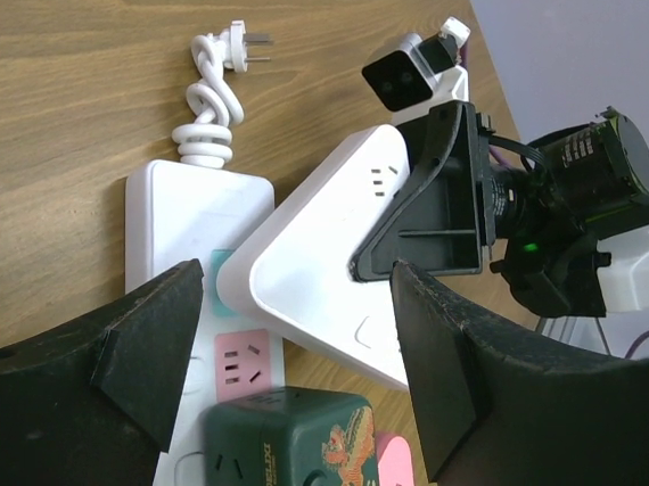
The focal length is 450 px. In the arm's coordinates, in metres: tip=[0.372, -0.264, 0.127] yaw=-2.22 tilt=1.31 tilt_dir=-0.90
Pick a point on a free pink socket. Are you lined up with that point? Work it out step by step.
Free pink socket: pixel (240, 352)
Where the gripper would land if lowered straight down: (152, 303)
Gap right in the image ≈ 0.038 m
Gap up in the image ≈ -0.024 m
Image right, in the arm's axes = (cos(yaw), sin(yaw)) = (cos(-2.22), sin(-2.22)) = (-0.605, -0.797)
Image up, in the arm's axes = (-sin(yaw), cos(yaw)) = (0.797, -0.605)
Move = gap right × image right + gap up × image up = 0.038 × (-0.605, -0.797) + (-0.024) × (0.797, -0.605) = (-0.042, -0.016) m
New position = tip + move = (0.372, -0.264) + (-0.042, -0.016) = (0.330, -0.280) m
Length of the move = √((-0.042)² + (-0.016)²) = 0.045 m
Lined up (within 0.02 m)? 0.045 ≥ 0.02, so no
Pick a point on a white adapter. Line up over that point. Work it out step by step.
White adapter: pixel (289, 280)
Where the gripper would land if lowered straight down: (152, 303)
Gap right in the image ≈ 0.030 m
Gap up in the image ≈ 0.005 m
Image right, in the arm's axes = (cos(yaw), sin(yaw)) = (cos(-2.22), sin(-2.22)) = (-0.605, -0.797)
Image up, in the arm's axes = (-sin(yaw), cos(yaw)) = (0.797, -0.605)
Move = gap right × image right + gap up × image up = 0.030 × (-0.605, -0.797) + 0.005 × (0.797, -0.605) = (-0.014, -0.027) m
New position = tip + move = (0.372, -0.264) + (-0.014, -0.027) = (0.358, -0.291) m
Length of the move = √((-0.014)² + (-0.027)²) = 0.030 m
Lined up already (within 0.02 m)? 0.030 ≥ 0.02, so no
